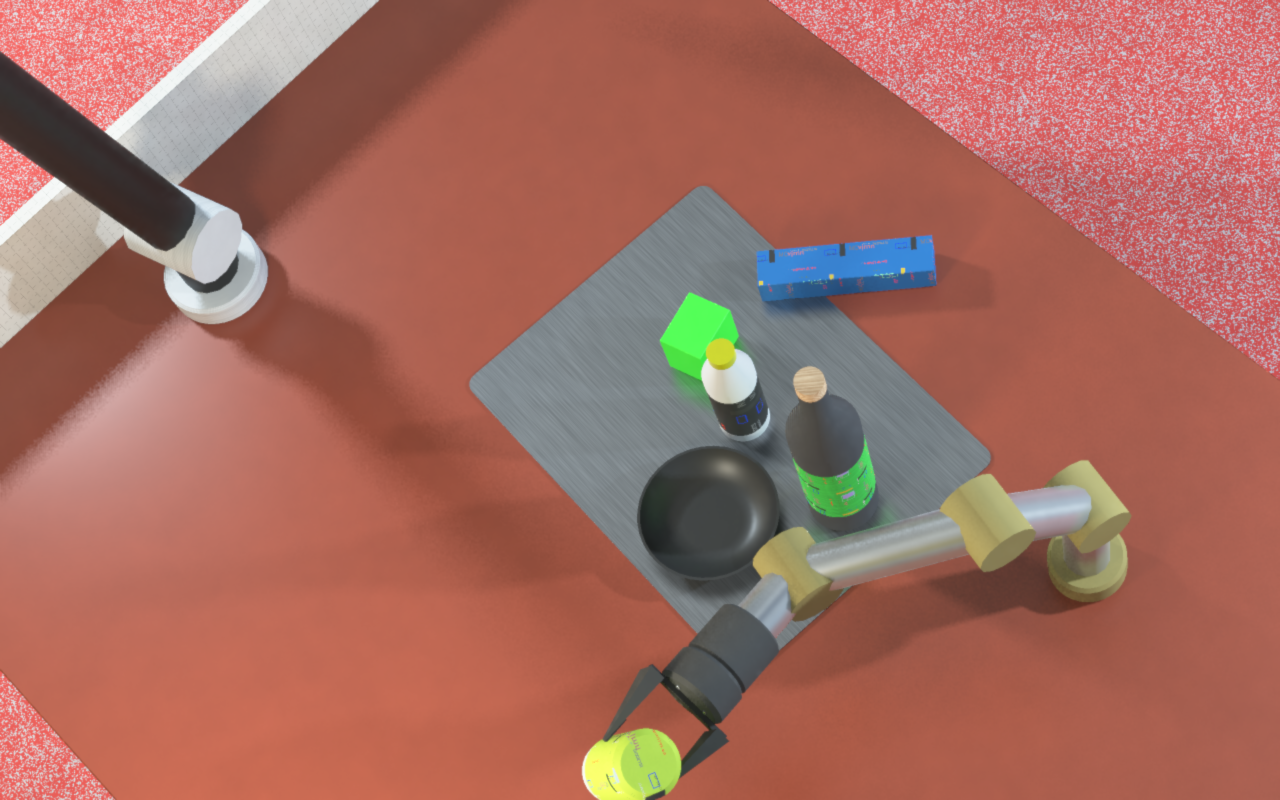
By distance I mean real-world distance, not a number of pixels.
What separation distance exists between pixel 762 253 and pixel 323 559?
591 mm

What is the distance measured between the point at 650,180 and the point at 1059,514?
732 mm

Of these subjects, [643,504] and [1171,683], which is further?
[643,504]

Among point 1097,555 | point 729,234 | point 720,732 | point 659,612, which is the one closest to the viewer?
point 720,732

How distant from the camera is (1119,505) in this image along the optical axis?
225.4 centimetres

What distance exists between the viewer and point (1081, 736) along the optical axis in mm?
2360

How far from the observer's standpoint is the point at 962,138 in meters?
3.555

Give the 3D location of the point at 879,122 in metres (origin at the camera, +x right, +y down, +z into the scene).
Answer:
(0.274, -0.318, 2.693)

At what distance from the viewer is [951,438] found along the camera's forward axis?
99.00 inches

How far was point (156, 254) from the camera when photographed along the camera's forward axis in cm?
263.9

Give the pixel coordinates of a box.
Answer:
[846, 268]

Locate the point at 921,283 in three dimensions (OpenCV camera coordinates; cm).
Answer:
(30.9, -12.8, 258.5)

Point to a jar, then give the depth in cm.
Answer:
(632,766), 209.5 cm

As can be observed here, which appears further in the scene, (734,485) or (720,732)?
(734,485)

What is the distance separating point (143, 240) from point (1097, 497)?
1.100 metres

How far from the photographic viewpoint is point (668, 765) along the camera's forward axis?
210.4cm

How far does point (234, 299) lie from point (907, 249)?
0.776m

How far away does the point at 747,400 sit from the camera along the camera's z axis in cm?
247.4

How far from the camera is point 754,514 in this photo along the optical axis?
2.514 metres
